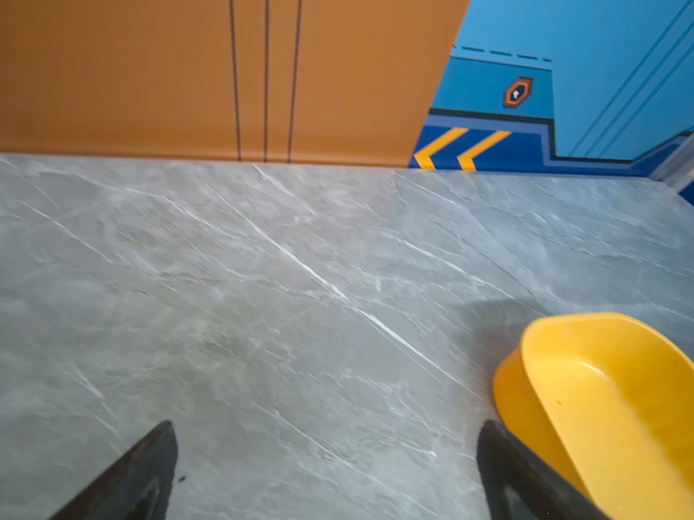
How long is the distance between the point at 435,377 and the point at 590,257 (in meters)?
0.32

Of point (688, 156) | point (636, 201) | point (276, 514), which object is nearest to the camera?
point (276, 514)

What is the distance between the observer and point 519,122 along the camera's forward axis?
53.0 cm

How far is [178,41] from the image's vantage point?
1.128 feet

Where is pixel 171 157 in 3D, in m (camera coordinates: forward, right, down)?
(0.429, -0.249, -0.135)

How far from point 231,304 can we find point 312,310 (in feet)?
0.26

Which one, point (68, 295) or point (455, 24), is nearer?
point (68, 295)

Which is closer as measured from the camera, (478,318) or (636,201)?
(478,318)

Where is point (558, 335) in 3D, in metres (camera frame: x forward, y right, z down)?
(0.288, 0.188, 0.063)

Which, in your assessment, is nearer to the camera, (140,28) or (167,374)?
(167,374)

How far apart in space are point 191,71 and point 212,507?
0.41 m

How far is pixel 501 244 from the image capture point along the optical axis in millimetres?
431

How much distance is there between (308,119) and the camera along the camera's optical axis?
441 mm

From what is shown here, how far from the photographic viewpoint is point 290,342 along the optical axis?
0.28m

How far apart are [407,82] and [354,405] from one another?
1.300 feet

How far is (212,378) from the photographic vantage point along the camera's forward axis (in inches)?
9.71

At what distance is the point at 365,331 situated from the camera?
0.30 meters

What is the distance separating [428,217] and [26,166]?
49.7 centimetres

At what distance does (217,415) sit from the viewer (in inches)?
9.10

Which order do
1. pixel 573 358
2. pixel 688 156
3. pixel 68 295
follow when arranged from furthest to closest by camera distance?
pixel 688 156 > pixel 573 358 > pixel 68 295

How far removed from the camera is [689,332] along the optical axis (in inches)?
15.60

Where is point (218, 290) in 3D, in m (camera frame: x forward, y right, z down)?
(0.298, -0.127, 0.028)

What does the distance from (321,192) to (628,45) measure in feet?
1.63
